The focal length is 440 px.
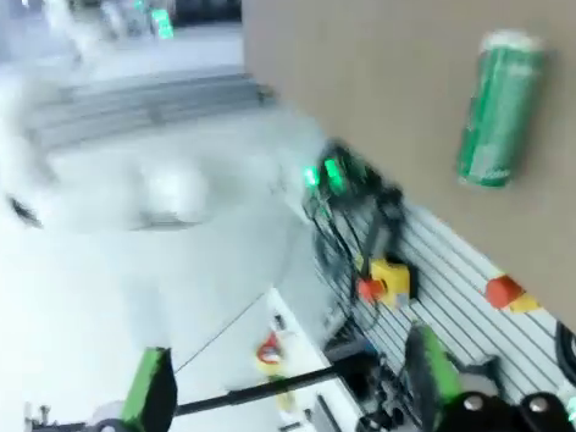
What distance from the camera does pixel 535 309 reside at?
529mm

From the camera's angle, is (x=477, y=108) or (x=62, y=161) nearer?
(x=477, y=108)

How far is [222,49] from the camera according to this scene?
79.28 inches

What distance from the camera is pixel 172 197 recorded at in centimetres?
83.9

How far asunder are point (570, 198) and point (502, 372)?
392 mm

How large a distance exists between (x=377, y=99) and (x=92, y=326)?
2017 mm

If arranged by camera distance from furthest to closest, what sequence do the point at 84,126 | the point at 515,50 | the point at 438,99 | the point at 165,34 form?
the point at 165,34, the point at 84,126, the point at 438,99, the point at 515,50

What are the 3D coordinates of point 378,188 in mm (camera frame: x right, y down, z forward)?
(175, -53, 835)

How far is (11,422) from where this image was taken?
185.9cm

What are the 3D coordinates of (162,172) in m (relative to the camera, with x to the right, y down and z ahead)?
(-0.252, -0.087, 0.859)

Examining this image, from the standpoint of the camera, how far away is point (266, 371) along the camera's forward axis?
1416 millimetres

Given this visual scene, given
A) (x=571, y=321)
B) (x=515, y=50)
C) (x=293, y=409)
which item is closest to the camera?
(x=515, y=50)

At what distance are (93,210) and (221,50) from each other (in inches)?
55.11

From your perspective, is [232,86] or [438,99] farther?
[232,86]

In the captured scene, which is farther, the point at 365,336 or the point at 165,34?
the point at 165,34

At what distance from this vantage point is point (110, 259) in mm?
1958

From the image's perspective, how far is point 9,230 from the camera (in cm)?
161.6

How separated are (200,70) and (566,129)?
1583 mm

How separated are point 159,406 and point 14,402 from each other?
8.186 feet

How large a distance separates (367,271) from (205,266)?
5.075 ft

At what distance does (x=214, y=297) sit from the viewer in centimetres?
239.8

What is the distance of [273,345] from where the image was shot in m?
1.392

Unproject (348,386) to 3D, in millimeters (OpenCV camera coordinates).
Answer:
(142, 403, 982)
